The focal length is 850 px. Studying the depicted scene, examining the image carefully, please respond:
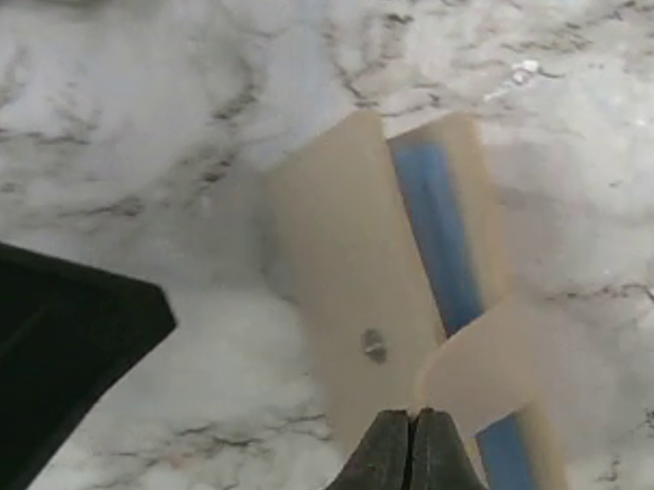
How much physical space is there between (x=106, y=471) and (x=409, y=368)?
0.482 ft

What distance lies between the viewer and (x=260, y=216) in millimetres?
258

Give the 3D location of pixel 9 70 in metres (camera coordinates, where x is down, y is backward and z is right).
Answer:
(-0.054, -0.287, -0.098)

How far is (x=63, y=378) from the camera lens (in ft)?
0.62

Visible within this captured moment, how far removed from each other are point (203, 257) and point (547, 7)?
0.406ft

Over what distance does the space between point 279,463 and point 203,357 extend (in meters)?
0.04

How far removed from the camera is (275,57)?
251mm

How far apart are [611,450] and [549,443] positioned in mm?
44

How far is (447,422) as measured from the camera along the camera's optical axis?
132 mm

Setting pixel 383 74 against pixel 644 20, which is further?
pixel 383 74

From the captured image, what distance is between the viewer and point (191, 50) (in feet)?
0.86

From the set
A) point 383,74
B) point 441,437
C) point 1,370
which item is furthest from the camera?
point 383,74

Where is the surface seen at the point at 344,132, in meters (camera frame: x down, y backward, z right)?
(-0.024, -0.187, 0.004)

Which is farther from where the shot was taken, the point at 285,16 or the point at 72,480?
the point at 72,480

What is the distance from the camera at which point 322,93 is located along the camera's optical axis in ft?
0.81

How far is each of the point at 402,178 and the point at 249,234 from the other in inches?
3.38

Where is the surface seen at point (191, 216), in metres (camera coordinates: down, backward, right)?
(-0.008, -0.267, -0.040)

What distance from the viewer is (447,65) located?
232 millimetres

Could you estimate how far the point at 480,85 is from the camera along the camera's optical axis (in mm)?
229

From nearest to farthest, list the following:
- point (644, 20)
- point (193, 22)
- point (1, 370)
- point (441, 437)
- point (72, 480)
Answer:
1. point (441, 437)
2. point (1, 370)
3. point (644, 20)
4. point (193, 22)
5. point (72, 480)

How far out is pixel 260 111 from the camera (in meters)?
0.26

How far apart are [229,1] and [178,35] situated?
0.02 m
